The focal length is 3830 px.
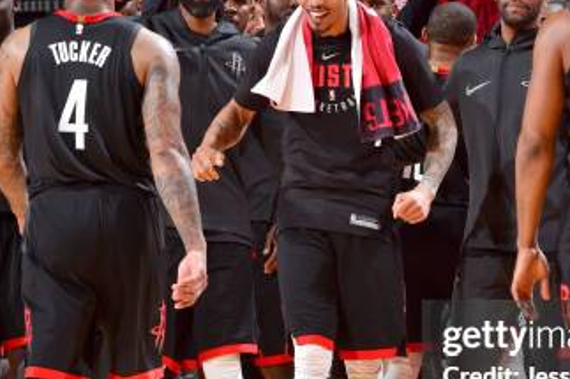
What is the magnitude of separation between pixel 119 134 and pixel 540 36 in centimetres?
174

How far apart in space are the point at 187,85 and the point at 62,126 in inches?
157

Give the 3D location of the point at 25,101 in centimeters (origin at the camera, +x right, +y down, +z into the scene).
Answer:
(-97, -33, 1430)

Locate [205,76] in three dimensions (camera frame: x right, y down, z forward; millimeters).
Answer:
(-373, -530, 17996)

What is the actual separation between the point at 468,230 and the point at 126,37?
368 cm

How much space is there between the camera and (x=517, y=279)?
13.3 m

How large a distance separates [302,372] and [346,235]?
23.6 inches

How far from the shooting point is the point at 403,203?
15.1m

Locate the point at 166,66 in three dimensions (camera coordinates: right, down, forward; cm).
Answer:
(-43, -45, 1400)

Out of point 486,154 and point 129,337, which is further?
point 486,154

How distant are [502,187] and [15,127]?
11.4 ft

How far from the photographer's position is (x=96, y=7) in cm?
1429

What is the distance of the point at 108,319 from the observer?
552 inches

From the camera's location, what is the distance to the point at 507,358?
1772cm

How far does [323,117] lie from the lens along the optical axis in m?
15.9

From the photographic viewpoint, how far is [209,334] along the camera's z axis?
56.9 feet

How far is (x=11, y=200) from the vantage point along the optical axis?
574 inches

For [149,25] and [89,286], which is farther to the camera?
[149,25]

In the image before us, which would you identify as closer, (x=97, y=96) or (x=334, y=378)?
(x=97, y=96)

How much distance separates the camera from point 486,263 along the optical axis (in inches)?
682

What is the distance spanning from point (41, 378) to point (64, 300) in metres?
0.29
